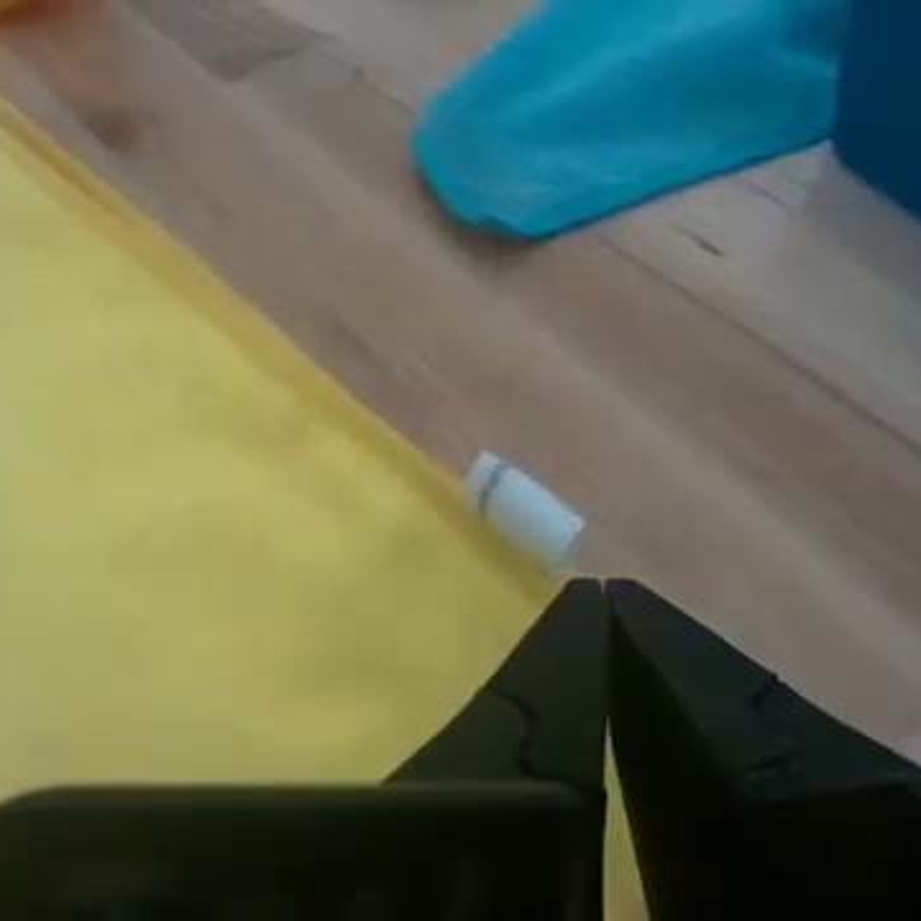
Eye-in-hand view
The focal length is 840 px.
The forward distance from the fingertips along the gripper's axis to the little white tag at pixel (x=525, y=507) is 4.6 cm.
Relative to the end effector, the little white tag at pixel (x=525, y=507) falls on the left.
